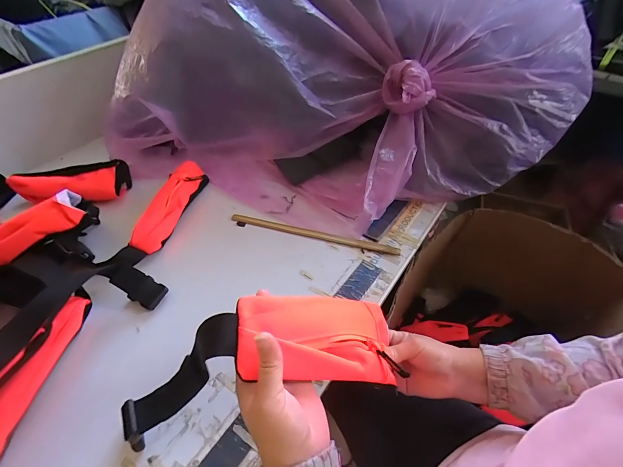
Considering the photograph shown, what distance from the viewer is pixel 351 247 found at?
0.588 metres

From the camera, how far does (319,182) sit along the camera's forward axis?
0.660m

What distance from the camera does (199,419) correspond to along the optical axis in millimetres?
409

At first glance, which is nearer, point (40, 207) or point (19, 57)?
point (40, 207)

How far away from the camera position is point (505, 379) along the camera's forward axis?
36.5 centimetres

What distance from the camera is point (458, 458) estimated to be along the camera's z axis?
0.366 metres

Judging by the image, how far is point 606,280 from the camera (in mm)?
1097

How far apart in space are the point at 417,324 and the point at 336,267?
2.319ft

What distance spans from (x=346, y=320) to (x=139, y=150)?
0.648 meters

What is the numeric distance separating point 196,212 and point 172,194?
2.28 inches

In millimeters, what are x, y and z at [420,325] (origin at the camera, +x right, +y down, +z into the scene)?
(391, 331, 1113)

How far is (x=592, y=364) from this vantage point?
344mm

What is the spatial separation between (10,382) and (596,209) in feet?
5.677

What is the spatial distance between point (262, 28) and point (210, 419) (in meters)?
0.672

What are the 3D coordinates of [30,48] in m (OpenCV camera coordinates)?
(-1.338, -0.881, 1.475)

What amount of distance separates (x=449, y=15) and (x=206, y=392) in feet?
2.559

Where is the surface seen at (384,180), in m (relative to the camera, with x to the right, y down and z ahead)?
(0.139, -0.100, 0.590)

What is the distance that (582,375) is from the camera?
337 millimetres

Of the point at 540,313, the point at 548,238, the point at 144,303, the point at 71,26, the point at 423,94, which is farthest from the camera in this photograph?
the point at 71,26

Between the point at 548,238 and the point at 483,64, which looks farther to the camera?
the point at 548,238

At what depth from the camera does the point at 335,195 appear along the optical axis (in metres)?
0.644

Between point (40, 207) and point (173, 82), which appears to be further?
point (173, 82)

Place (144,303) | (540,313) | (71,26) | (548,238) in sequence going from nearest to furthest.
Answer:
(144,303) → (548,238) → (540,313) → (71,26)
